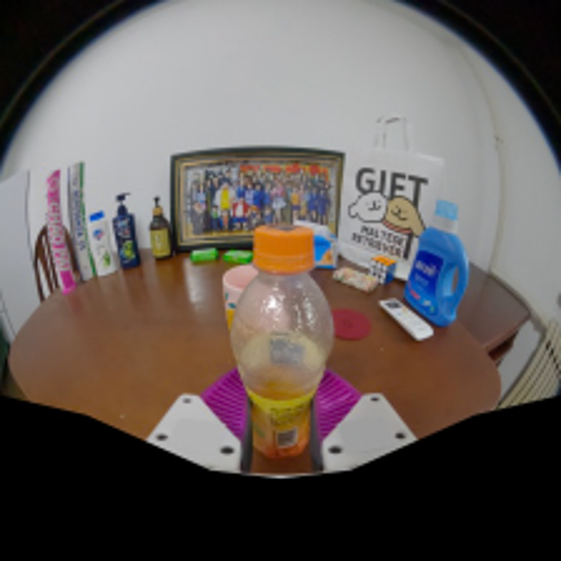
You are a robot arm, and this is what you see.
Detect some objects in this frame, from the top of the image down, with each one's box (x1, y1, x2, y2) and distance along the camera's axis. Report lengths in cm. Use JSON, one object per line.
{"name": "white gift bag", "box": [338, 115, 443, 280], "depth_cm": 50.9}
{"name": "framed group photo", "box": [170, 148, 343, 250], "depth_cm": 68.4}
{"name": "dark blue pump bottle", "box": [113, 193, 140, 268], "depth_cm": 52.6}
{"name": "brown pump bottle", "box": [150, 198, 173, 260], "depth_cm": 62.6}
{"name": "blue detergent bottle", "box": [406, 200, 468, 326], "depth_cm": 37.6}
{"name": "white bottle blue cap", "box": [436, 200, 458, 220], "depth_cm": 31.1}
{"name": "green small box", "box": [190, 248, 218, 263], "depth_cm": 63.8}
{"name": "green small box", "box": [223, 250, 253, 263], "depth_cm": 62.7}
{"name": "pink cup", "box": [223, 265, 258, 328], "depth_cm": 36.4}
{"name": "white remote control", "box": [378, 298, 433, 341], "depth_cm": 38.9}
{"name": "red round coaster", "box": [333, 308, 371, 341], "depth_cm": 38.4}

